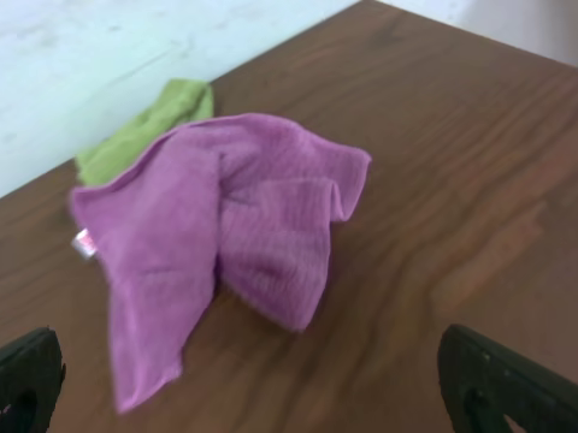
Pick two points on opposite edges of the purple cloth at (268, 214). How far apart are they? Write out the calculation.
Real size ≈ 20.8 cm
Edge pixels: (111, 287), (366, 170)
Apparent size = √((366 − 111)² + (287 − 170)²) = 281 px
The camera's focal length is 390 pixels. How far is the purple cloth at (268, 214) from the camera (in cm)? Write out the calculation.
Distance from the camera = focal length × real size / apparent size = 390 × 20.8 / 281 = 28.9 cm
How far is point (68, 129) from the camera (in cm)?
41.4
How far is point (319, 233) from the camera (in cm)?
28.5
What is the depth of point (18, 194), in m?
0.396
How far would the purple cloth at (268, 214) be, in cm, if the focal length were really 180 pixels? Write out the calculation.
Distance from the camera = focal length × real size / apparent size = 180 × 20.8 / 281 = 13.3 cm
